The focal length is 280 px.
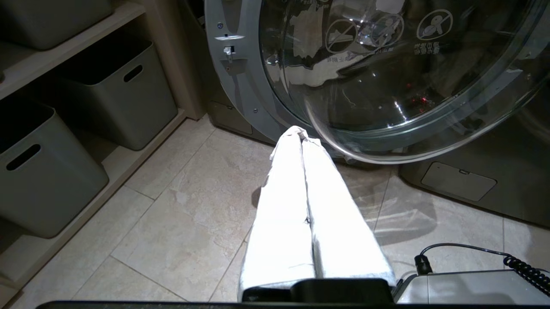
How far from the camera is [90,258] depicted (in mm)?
877

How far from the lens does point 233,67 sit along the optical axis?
1.431 ft

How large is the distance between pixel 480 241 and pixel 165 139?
1176 mm

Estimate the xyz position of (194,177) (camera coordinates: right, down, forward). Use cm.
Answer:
(-29.8, 6.7, 104.6)

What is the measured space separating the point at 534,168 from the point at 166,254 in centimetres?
104.0

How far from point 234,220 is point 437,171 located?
0.653 m

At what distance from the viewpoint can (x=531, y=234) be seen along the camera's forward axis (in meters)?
0.825

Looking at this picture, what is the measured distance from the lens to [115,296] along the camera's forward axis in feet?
2.587

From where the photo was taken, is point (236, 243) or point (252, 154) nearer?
point (236, 243)

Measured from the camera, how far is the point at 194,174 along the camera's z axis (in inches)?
41.52

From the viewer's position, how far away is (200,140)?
3.827ft

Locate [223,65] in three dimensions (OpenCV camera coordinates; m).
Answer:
(-0.078, -0.145, 0.434)

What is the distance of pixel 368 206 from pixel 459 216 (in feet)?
0.928

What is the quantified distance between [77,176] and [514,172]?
4.074 ft

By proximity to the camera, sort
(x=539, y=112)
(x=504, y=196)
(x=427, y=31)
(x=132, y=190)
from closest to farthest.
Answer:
1. (x=427, y=31)
2. (x=539, y=112)
3. (x=504, y=196)
4. (x=132, y=190)

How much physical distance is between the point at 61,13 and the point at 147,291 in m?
0.764

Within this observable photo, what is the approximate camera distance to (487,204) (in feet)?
2.781

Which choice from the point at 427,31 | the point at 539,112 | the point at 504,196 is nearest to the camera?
the point at 427,31

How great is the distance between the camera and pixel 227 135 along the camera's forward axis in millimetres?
1171

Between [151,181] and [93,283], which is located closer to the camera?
[93,283]

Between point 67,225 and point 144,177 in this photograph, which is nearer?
point 67,225

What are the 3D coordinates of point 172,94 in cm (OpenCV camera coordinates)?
(-41.5, -26.6, 114.5)

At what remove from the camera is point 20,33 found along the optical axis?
0.659m
